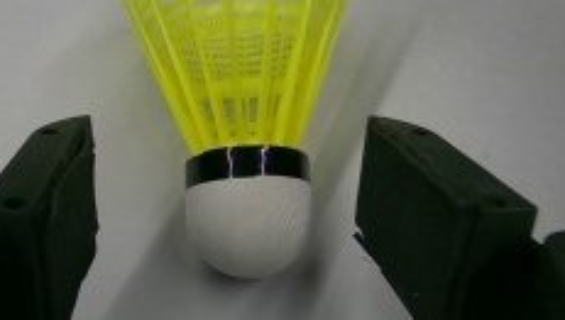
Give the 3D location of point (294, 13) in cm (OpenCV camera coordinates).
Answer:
(0.2, -2.9, 10.6)

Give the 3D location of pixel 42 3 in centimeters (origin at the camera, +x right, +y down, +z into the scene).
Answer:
(-7.4, -4.9, 15.4)

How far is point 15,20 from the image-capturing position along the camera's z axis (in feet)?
0.490

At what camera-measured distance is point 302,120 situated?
11.0 centimetres

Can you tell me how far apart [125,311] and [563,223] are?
0.334 feet

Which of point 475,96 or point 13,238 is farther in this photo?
point 475,96

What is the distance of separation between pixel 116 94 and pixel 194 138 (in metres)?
0.044

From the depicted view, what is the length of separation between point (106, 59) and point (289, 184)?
7.4 centimetres

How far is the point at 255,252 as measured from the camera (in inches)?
4.10

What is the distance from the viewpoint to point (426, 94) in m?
0.150

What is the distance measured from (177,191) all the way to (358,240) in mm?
43

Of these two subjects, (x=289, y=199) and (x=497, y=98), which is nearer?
(x=289, y=199)

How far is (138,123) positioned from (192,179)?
40 mm

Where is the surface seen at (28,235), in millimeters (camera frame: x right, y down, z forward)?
(-33, 10, 65)

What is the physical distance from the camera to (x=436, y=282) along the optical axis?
8.2cm

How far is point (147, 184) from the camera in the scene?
127 mm

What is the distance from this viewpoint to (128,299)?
0.370ft

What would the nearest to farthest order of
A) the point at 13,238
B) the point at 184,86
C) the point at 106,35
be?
1. the point at 13,238
2. the point at 184,86
3. the point at 106,35

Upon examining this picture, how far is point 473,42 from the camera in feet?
0.528

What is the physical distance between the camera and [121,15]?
15.4 cm

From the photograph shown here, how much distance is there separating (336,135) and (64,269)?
82mm

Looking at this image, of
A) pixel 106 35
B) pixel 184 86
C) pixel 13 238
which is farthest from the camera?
pixel 106 35
